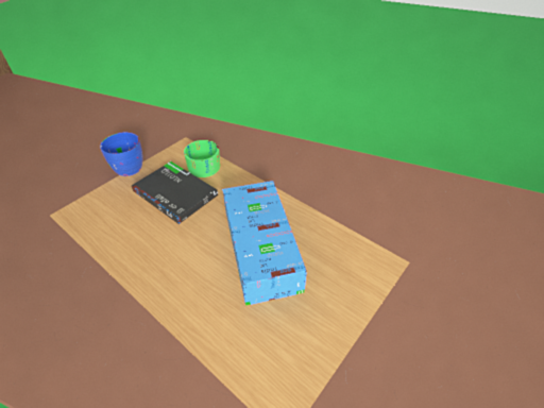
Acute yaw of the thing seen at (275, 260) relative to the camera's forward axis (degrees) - 14°
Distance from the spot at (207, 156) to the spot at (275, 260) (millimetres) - 304 mm
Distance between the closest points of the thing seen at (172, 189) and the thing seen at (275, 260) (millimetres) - 37 mm
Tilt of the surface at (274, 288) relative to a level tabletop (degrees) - 90°
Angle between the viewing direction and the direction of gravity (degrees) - 45°
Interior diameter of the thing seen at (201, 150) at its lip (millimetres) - 56 mm
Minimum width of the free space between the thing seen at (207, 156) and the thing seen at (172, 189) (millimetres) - 7 mm
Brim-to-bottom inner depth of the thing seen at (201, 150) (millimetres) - 32 mm
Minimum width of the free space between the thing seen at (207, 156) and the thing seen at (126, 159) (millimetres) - 76 mm
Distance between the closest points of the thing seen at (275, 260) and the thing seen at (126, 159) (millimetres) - 188 mm
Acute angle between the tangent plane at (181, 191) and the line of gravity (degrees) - 90°
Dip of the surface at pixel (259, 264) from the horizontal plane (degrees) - 0°
